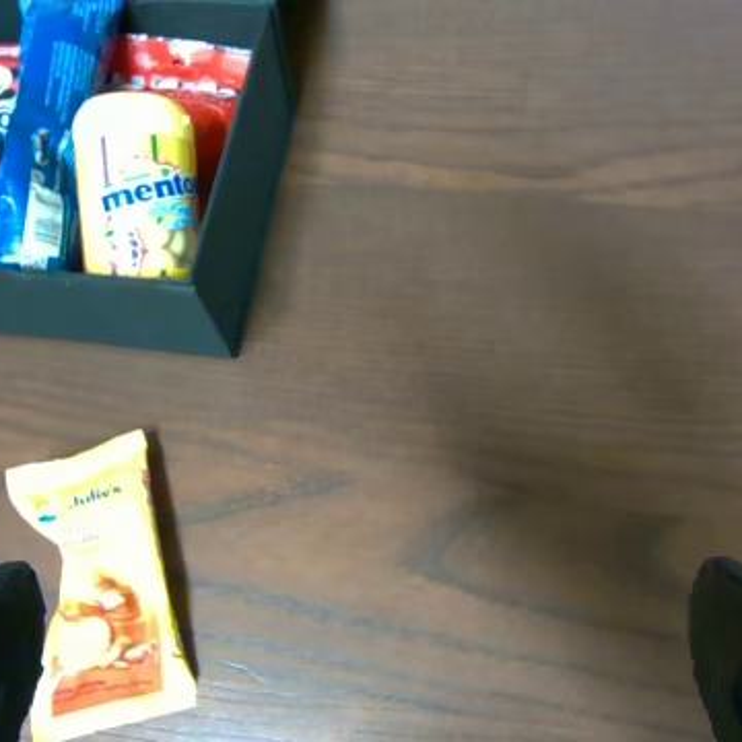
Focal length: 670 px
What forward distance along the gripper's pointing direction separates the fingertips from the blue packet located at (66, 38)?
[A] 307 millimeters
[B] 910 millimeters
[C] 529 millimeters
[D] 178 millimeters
[A]
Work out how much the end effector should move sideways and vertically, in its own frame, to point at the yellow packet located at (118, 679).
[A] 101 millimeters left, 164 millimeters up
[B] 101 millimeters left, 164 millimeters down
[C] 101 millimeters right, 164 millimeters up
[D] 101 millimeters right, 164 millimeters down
[B]
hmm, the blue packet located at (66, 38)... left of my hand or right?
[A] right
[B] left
[B]
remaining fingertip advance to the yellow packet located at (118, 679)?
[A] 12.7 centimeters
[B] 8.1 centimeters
[A]
